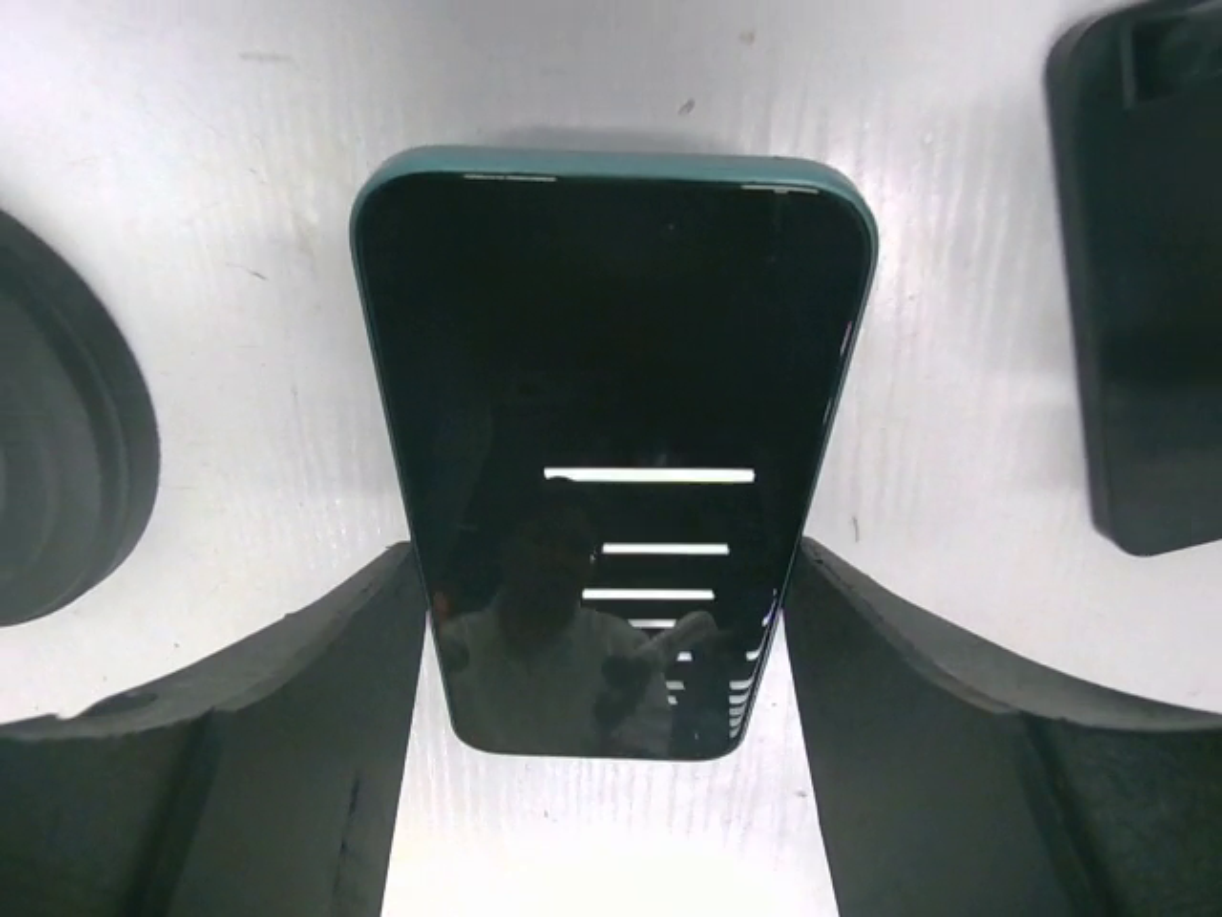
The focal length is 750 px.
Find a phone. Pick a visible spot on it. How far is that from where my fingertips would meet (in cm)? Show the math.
Where the fingertips would meet: pixel (606, 556), depth ≈ 14.9 cm
Phone: pixel (613, 335), depth ≈ 10.9 cm
Forward = object depth - fingertip depth = 10.9 - 14.9 = -4.0 cm
Right of the fingertips ≈ 0.1 cm
Down from the fingertips ≈ -3.7 cm
Distance = √(forward² + right² + down²) = √((-4.0)² + 0.1² + (-3.7)²) = 5.4 cm
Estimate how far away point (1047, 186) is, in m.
0.149
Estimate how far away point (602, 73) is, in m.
0.146
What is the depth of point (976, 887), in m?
0.073
